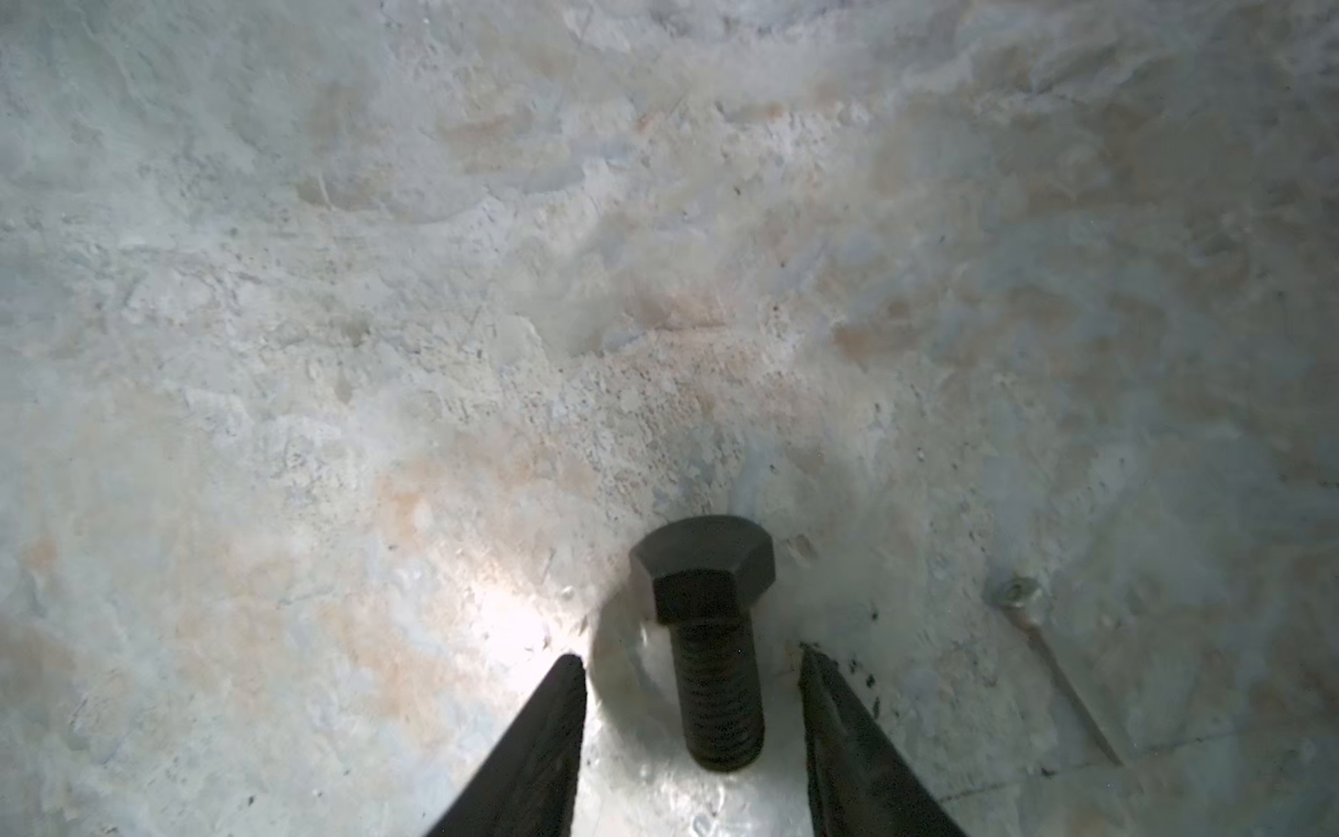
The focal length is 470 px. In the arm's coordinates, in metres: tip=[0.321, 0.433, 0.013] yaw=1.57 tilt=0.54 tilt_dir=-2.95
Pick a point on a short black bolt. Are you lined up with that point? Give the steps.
Short black bolt: pixel (714, 639)
Going straight down, the gripper lands at: (679, 682)
Error right in the image: about 0.007 m
Error up in the image: about 0.012 m
Image right, in the arm's axes = (cos(yaw), sin(yaw)) = (cos(1.57), sin(1.57)) = (0.001, 1.000)
Image up, in the arm's axes = (-sin(yaw), cos(yaw)) = (-1.000, 0.001)
Move = error right * image right + error up * image up = 0.007 * (0.001, 1.000) + 0.012 * (-1.000, 0.001) = (-0.012, 0.007) m
Goal = tip + move = (0.321, 0.433) + (-0.012, 0.007) = (0.309, 0.440) m
Length of the move = sqrt((-0.012)^2 + 0.007^2) = 0.014 m
Lined up (within 0.02 m)? 0.014 < 0.02, so yes
